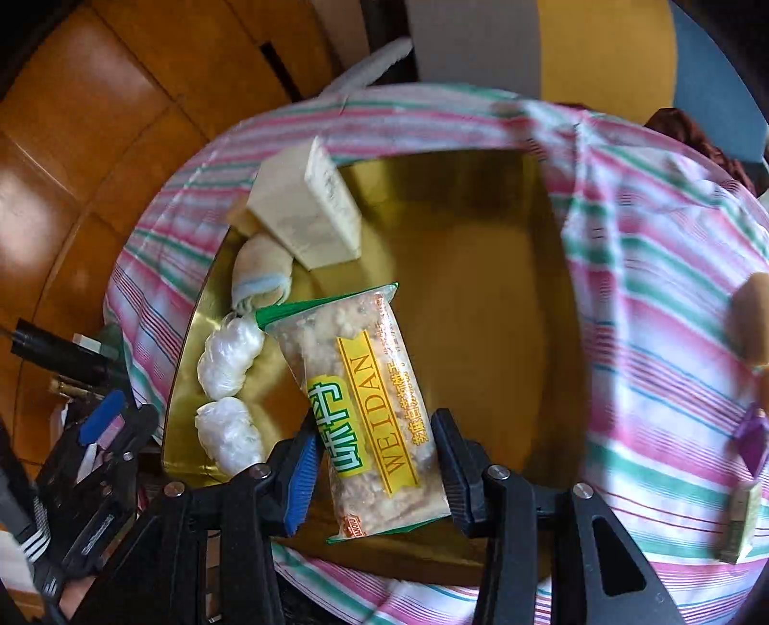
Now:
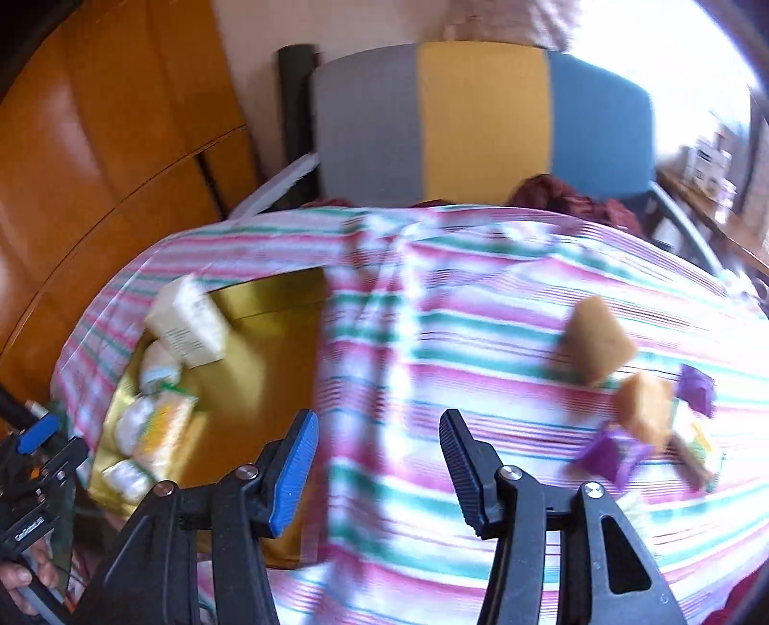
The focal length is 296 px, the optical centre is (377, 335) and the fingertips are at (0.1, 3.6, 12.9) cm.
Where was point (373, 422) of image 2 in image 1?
[597, 368]
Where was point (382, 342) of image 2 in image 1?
[597, 262]
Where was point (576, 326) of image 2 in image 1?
[750, 297]
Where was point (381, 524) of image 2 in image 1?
[605, 499]
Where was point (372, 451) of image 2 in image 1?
[600, 406]
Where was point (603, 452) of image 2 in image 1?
[754, 437]
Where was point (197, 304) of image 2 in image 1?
[330, 179]
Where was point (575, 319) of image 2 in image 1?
[747, 288]
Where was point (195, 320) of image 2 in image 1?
[330, 202]
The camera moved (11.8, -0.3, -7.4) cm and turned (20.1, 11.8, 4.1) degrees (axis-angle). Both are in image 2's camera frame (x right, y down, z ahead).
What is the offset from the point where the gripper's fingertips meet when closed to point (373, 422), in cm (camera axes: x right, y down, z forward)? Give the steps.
In image 1: (597, 368)
Lens distortion: too large to triangulate
Depth: about 23.6 cm
Right of the camera: about -0.4 cm
Down from the camera: about 7.2 cm
From the fingertips = (right, down, depth) - fingertips = (-0.4, 7.2, 23.6) - (0.1, 3.6, 12.9) = (-0.5, 3.6, 10.7) cm
Would closing now pinch that exact spot? no
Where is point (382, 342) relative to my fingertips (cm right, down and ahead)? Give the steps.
In image 1: (597, 262)
Lens distortion: too large to triangulate
Depth: about 28.5 cm
Right of the camera = (x - centre x) * depth / focal length = (382 - 377) * 28.5 / 296 = 0.5 cm
Down from the camera = (y - centre y) * depth / focal length = (342 - 335) * 28.5 / 296 = 0.7 cm
From the fingertips = (right, down, depth) - fingertips = (0.5, 0.7, 28.5) - (0.1, 3.6, 12.9) = (0.4, -2.9, 15.6) cm
Would closing now pinch that exact spot? no
